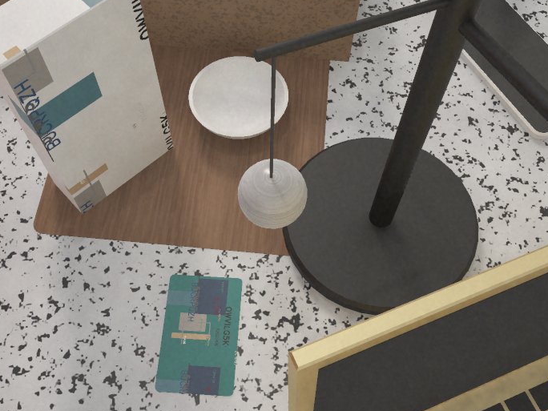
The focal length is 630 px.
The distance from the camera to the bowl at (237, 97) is 0.54 m.
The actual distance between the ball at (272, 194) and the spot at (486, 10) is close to 0.36 m.
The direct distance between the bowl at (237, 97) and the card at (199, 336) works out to 0.21 m.
